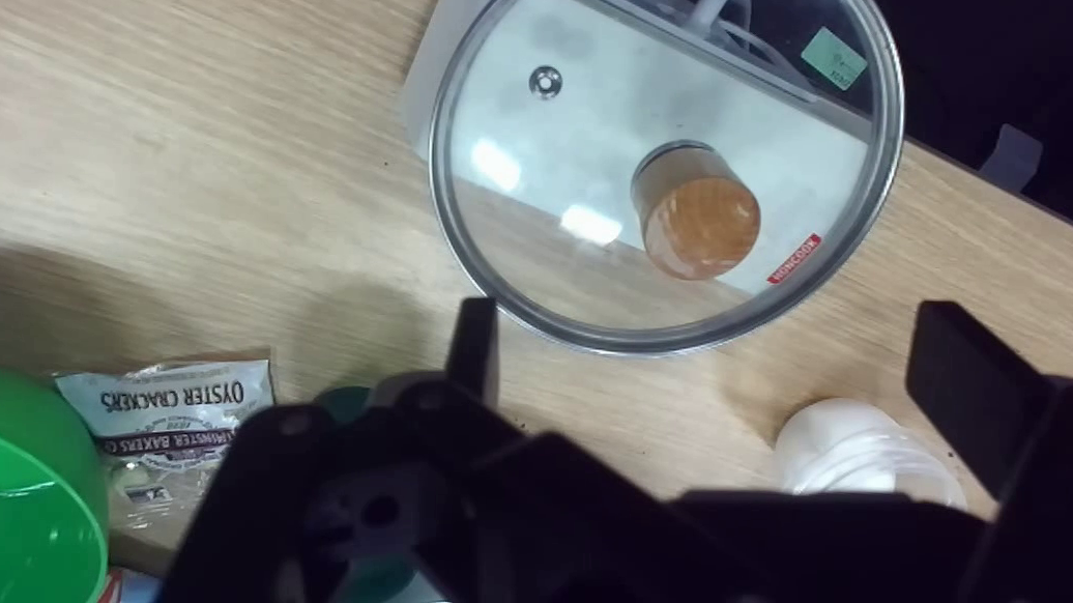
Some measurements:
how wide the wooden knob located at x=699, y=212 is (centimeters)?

Best guess: 3.6 cm.

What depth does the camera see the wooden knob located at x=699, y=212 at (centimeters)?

22.8 cm or so.

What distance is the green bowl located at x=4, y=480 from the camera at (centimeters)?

Maybe 39.9 cm.

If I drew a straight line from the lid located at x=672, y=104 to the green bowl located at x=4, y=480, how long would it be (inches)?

Straight line: 15.6 in.

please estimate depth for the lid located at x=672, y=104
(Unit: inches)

Around 11.0 in.

